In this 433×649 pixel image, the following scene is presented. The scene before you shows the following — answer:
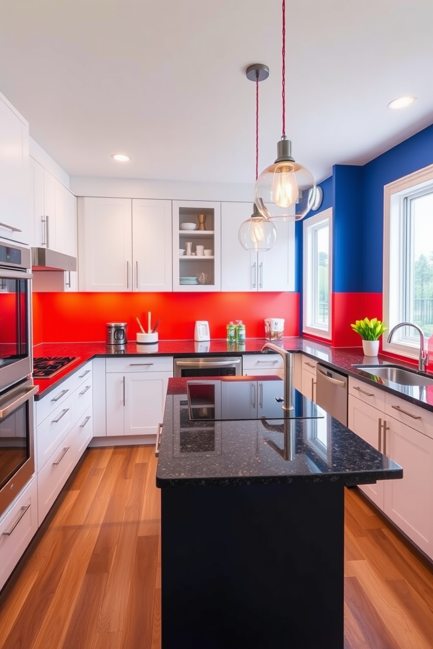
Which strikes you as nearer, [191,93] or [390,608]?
[390,608]

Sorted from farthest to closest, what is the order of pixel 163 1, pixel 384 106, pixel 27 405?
pixel 384 106
pixel 27 405
pixel 163 1

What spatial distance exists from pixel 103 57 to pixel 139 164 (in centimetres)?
149

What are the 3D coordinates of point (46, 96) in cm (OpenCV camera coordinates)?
(-97, -131, 220)

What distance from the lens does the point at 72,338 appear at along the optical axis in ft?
13.2

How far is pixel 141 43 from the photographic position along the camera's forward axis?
68.9 inches

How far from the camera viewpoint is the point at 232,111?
2.39m

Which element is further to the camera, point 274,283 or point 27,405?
point 274,283

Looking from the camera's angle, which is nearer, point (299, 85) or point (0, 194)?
point (0, 194)

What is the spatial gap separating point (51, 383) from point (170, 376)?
1.31m

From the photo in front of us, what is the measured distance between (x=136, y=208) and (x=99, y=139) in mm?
978

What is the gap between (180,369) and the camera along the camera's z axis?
138 inches

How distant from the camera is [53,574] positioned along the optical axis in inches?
75.8

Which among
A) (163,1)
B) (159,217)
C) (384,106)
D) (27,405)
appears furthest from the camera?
(159,217)

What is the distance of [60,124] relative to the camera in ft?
8.39

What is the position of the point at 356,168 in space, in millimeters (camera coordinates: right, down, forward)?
(1259, -1403, 3441)

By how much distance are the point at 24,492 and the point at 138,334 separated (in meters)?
2.01

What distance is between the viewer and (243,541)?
120cm

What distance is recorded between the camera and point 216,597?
3.92 ft

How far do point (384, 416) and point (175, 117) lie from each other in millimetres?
2262

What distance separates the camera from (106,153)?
3078 millimetres

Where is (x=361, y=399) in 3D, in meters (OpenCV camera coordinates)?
(0.95, 0.49, 2.51)

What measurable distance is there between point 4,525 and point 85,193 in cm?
294
